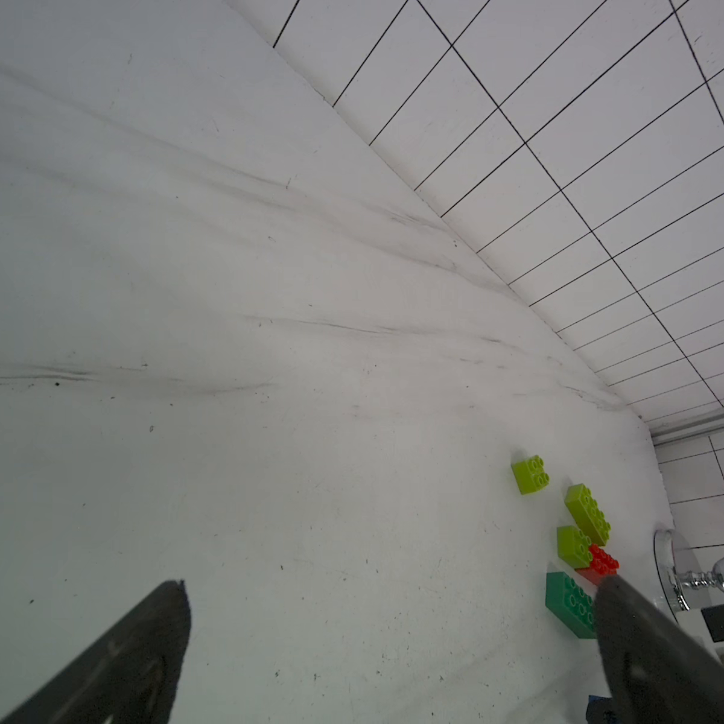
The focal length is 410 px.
Query: Is it a move to the right to line the TCP up with the lime-green square studded brick at [532, 478]?
Result: Yes.
Query: Looking down the gripper's axis, how far ahead of the tips is the lime-green square studded brick at [532, 478]?
Result: 0.270 meters.
